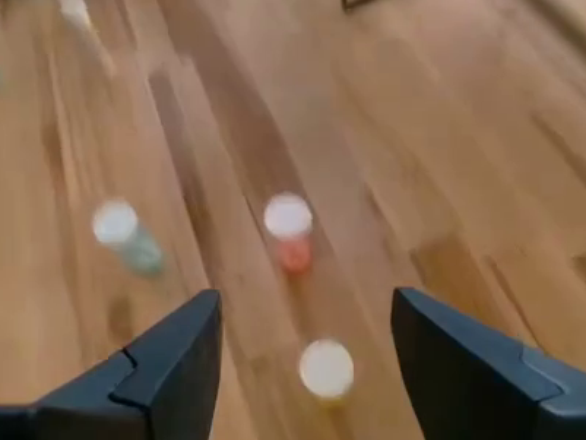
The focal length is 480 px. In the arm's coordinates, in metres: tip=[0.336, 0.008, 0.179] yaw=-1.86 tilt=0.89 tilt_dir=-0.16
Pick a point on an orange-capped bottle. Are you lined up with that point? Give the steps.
Orange-capped bottle: at (290, 225)
Spot straight below the gripper: (338, 422)
Error right in the picture: about -0.019 m
Error up in the picture: about 0.096 m
Picture right, in the arm's axes = (cos(yaw), sin(yaw)) = (cos(-1.86), sin(-1.86)) = (-0.285, -0.958)
Picture up, in the arm's axes = (-sin(yaw), cos(yaw)) = (0.958, -0.285)
Move = error right * picture right + error up * picture up = -0.019 * (-0.285, -0.958) + 0.096 * (0.958, -0.285) = (0.097, -0.009) m
New position = tip + move = (0.336, 0.008) + (0.097, -0.009) = (0.433, -0.001) m
Length of the move = sqrt(0.097^2 + (-0.009)^2) = 0.097 m
Lined up (within 0.02 m)? 0.097 >= 0.02, so no
